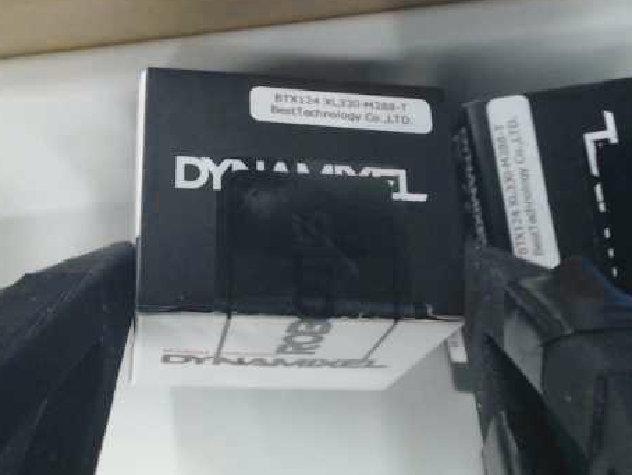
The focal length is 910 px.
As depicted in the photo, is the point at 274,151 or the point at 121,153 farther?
the point at 121,153

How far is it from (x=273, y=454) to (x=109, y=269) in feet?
0.320

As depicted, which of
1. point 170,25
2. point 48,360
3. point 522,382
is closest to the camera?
point 48,360

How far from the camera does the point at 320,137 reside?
156 mm

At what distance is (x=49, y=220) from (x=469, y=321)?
11.5cm

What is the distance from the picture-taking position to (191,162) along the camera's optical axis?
149 millimetres

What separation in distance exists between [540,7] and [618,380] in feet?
0.385

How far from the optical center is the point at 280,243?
14.8cm

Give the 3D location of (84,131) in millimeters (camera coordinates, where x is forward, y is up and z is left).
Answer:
(193, 23, 50)

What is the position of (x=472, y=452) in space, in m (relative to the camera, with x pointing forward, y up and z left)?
(0.220, -0.052, -0.038)

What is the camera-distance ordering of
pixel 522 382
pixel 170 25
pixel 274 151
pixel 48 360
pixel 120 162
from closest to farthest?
pixel 48 360 → pixel 522 382 → pixel 274 151 → pixel 170 25 → pixel 120 162

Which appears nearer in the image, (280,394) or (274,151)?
(274,151)

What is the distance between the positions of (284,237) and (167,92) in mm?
32

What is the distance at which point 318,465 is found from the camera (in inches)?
8.54

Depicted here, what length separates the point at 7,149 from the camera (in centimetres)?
19.6

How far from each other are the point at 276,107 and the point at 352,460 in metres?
0.099

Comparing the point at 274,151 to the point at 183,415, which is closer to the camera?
the point at 274,151

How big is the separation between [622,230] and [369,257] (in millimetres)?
52

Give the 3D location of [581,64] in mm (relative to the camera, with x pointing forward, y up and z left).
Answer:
(200, 37, -57)

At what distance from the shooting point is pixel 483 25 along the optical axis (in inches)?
7.57

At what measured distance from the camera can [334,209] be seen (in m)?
0.152

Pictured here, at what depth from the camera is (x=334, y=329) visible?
150mm

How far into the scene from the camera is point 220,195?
14.8 centimetres
